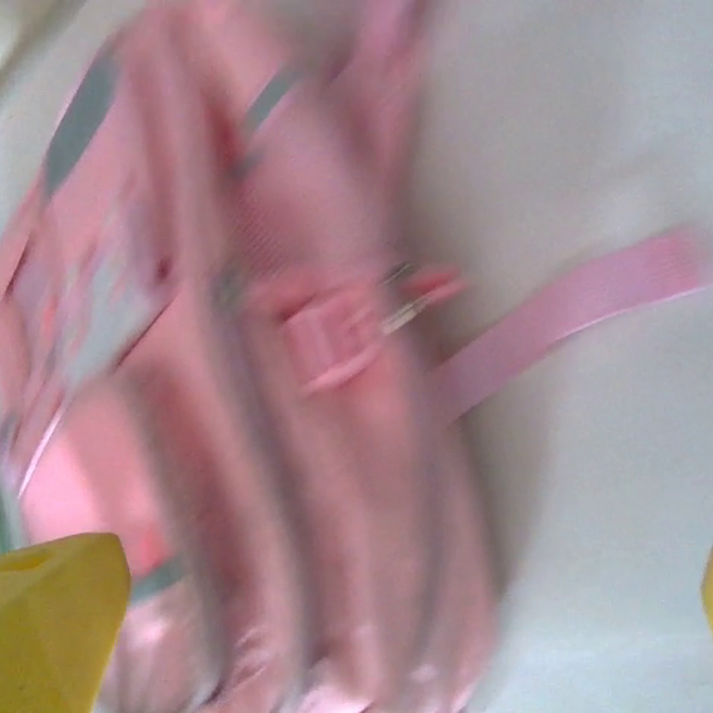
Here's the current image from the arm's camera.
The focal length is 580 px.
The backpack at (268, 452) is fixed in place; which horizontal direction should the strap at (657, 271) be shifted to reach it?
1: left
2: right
1

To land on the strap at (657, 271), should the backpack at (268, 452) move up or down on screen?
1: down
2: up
2

